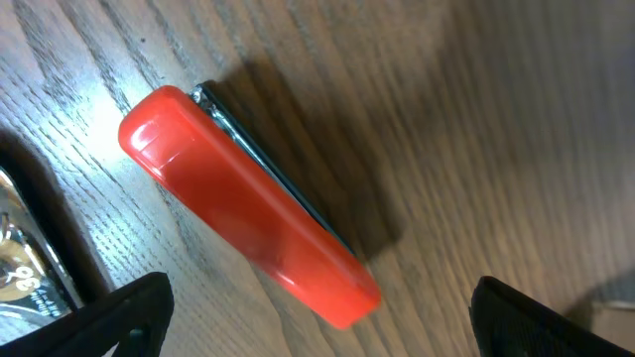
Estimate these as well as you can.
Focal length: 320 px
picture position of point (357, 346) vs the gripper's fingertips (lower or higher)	lower
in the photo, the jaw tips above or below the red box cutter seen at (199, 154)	below
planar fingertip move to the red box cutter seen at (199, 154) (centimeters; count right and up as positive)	-2.9, 4.2
